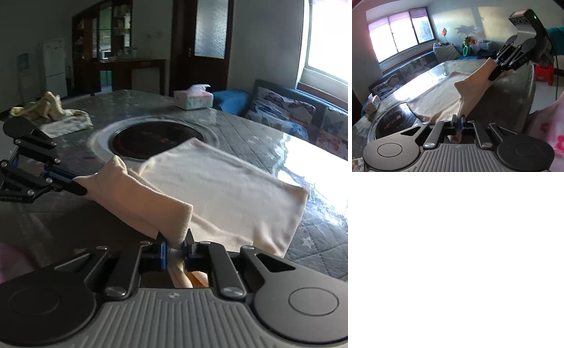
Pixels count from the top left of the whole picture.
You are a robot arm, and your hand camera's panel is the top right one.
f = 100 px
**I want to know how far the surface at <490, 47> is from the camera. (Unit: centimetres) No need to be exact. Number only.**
184

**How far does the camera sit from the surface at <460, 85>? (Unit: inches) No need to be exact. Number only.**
7

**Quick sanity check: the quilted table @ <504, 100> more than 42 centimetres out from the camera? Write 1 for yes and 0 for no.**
0

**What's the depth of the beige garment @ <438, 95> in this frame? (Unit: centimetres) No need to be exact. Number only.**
36

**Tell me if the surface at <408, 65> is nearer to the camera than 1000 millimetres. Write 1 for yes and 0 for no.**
0

